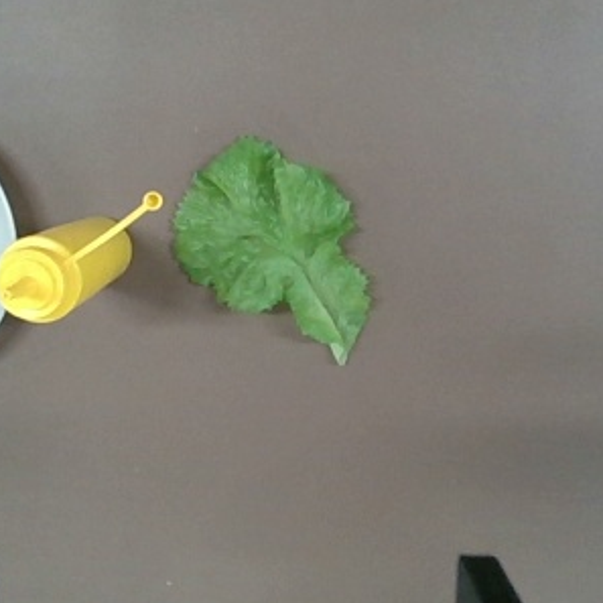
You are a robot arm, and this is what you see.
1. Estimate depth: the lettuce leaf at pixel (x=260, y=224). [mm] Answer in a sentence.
Along the camera's viewing axis, the lettuce leaf at pixel (x=260, y=224) is 544 millimeters out.
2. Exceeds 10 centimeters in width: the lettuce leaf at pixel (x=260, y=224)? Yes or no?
Yes.
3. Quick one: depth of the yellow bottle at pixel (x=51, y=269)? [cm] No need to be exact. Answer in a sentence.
The depth of the yellow bottle at pixel (x=51, y=269) is 41 centimeters.
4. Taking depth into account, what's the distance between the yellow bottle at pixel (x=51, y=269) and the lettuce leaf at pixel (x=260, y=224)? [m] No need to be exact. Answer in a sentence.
The distance from the yellow bottle at pixel (x=51, y=269) to the lettuce leaf at pixel (x=260, y=224) is 0.17 meters.
